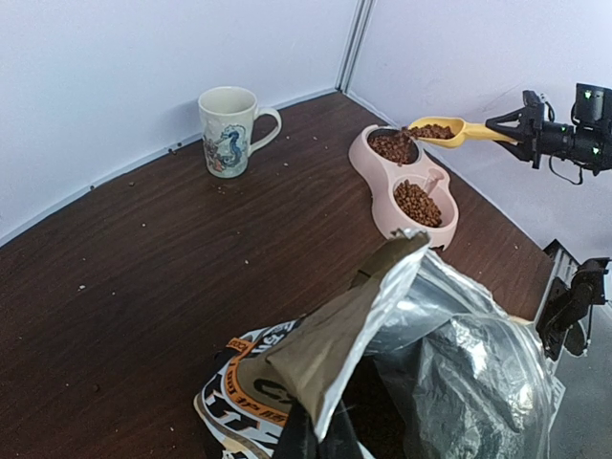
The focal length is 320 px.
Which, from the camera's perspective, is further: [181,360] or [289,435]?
[181,360]

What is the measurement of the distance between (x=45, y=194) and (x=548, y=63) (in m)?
0.977

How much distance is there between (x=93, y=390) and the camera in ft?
0.995

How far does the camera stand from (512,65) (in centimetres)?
51.6

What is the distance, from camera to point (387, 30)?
67.1 centimetres

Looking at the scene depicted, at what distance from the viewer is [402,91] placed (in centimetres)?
74.7

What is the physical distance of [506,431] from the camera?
140mm

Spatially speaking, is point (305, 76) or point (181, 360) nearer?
point (181, 360)

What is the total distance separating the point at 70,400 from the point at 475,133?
726 millimetres

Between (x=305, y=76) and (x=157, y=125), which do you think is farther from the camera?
(x=305, y=76)

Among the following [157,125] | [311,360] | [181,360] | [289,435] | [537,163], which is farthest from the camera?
[157,125]

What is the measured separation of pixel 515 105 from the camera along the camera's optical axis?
558 millimetres

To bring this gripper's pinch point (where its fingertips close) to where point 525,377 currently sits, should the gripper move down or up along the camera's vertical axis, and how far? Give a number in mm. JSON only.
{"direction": "down", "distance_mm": 24}

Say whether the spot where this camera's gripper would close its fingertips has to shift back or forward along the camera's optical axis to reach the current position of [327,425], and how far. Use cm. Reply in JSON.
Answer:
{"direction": "back", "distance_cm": 2.4}

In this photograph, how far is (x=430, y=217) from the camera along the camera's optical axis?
1.781 ft

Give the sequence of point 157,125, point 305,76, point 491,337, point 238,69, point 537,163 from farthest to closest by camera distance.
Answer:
point 305,76 → point 238,69 → point 157,125 → point 537,163 → point 491,337

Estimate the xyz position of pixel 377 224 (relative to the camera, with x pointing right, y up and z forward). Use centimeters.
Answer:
(10.9, 2.6, 54.4)

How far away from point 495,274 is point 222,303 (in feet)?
1.571

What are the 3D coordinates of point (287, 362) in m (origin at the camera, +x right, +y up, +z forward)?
(-0.008, -0.038, 0.094)

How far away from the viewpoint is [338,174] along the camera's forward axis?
23.77 inches

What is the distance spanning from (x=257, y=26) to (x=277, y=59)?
0.109 metres

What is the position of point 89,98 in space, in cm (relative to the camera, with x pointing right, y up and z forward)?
(-35.7, 22.4, 39.1)

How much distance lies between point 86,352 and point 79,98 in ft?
1.235

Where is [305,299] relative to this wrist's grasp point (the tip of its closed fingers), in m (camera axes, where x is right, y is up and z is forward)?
(-0.013, -0.031, 0.347)

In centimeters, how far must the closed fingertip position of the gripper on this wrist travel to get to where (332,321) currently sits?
2.8

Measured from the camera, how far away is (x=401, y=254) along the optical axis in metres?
0.119

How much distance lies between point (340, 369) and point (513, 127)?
0.508 metres
